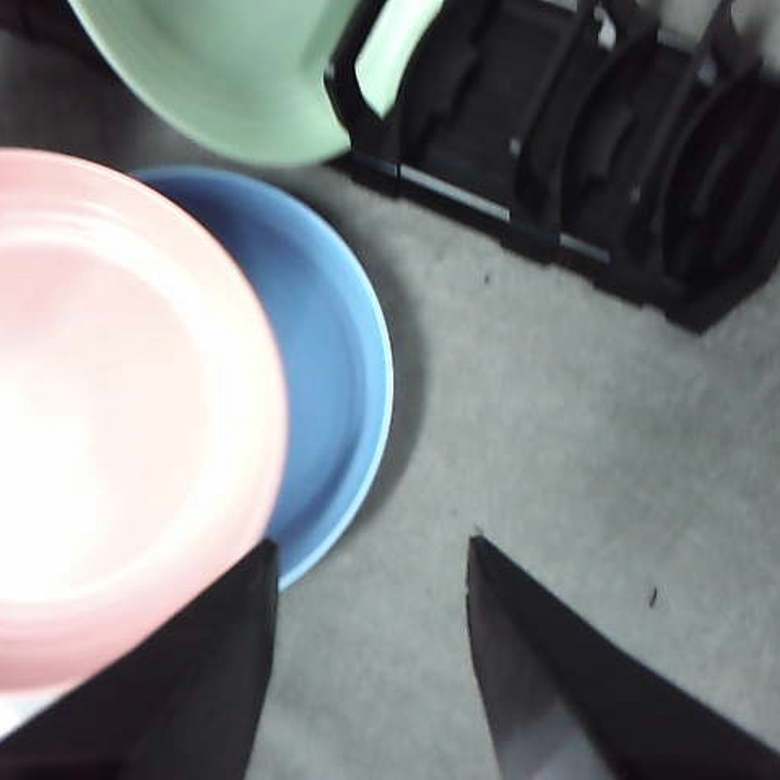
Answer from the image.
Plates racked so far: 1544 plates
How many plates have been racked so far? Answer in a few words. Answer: 1544 plates
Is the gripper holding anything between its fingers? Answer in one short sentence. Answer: No, there is nothing between the gripper's fingers.
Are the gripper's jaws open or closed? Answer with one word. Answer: Open
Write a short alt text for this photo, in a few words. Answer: Colourful plates beside a black rack
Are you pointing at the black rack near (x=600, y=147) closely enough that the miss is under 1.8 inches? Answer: No
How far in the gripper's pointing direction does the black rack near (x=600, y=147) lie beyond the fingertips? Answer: 9 inches
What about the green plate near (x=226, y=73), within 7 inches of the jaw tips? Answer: No
